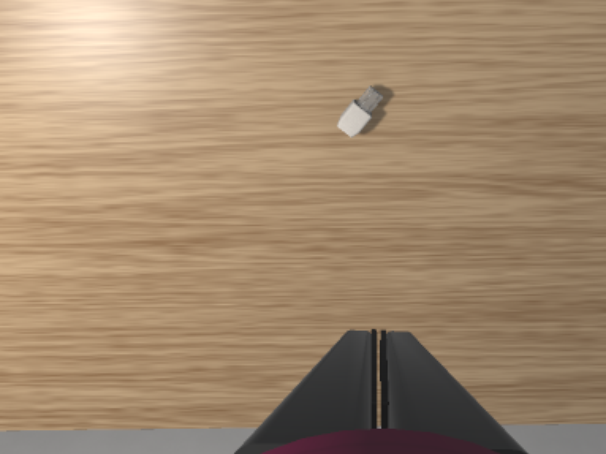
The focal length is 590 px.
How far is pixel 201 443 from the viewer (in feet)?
2.80

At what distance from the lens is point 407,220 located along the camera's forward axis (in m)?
0.45

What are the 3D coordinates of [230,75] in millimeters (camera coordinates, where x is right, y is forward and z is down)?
(-51, 423, -108)

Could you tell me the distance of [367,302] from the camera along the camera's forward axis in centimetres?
48.8

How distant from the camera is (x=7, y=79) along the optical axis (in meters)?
0.44

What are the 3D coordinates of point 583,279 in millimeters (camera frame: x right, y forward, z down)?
(224, 459, 42)

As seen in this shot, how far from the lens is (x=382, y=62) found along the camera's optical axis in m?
0.41

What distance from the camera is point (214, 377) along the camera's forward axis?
533 millimetres

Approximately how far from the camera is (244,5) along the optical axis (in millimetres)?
403

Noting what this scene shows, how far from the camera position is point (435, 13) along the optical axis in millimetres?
390
